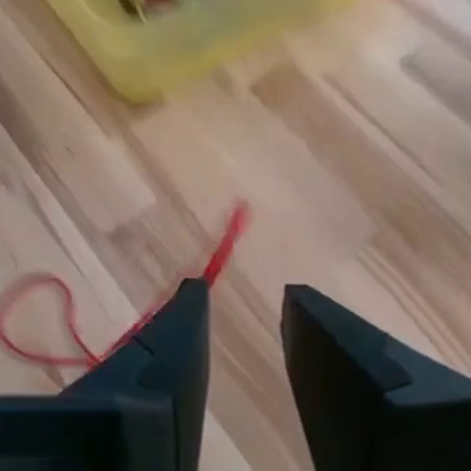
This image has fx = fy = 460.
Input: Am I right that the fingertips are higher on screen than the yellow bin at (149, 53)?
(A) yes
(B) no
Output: (B) no
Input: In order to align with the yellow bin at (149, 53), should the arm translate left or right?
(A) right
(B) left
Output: (B) left
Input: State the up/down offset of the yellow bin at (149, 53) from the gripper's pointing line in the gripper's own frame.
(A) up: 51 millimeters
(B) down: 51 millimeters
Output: (A) up: 51 millimeters
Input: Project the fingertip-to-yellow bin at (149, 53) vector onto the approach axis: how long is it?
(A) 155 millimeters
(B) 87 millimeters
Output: (A) 155 millimeters
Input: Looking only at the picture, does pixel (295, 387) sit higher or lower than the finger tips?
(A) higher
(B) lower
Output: (B) lower
